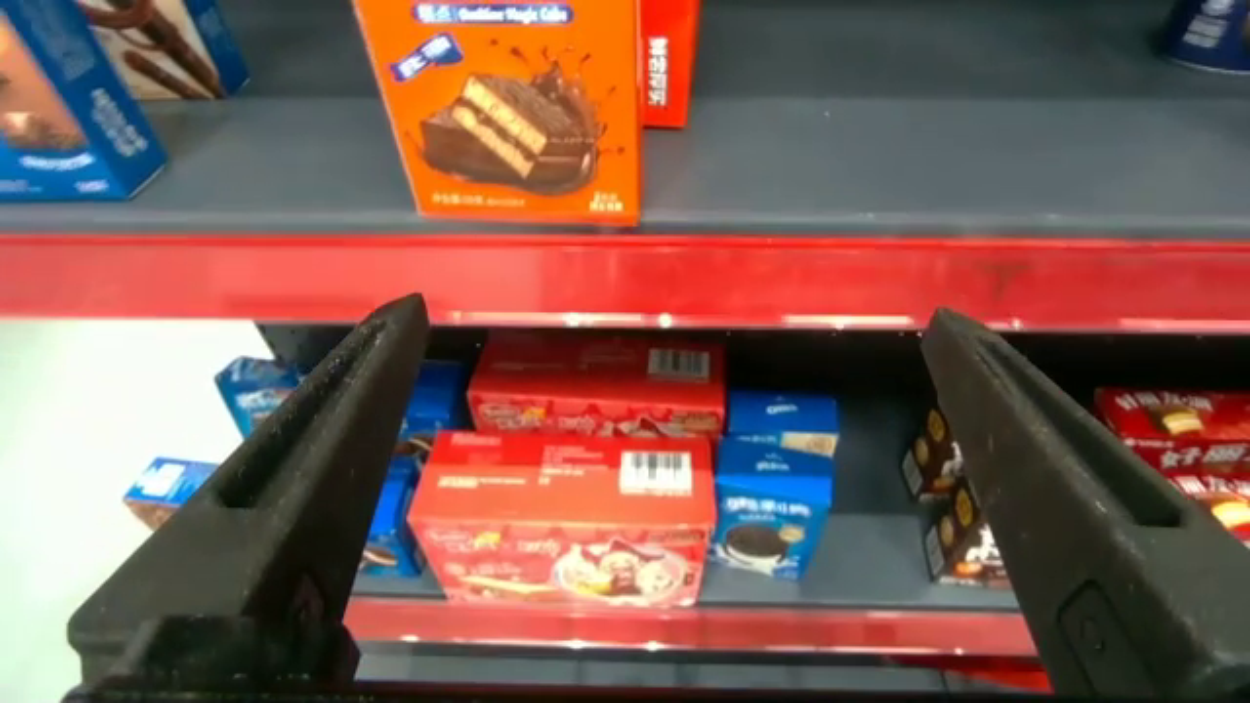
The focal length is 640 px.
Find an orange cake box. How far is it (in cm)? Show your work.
Position in the image: (510, 77)
Opposite edges: (389, 112), (639, 112)
Size in pixels = 639 - 389 = 250 px
Actual size ≈ 10.4 cm
Depth = focal length * actual size / size in pixels = 640 * 10.4 / 250 = 26.6 cm
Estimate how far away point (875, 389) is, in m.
0.750
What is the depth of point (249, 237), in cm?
29.8
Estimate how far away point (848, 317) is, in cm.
30.0
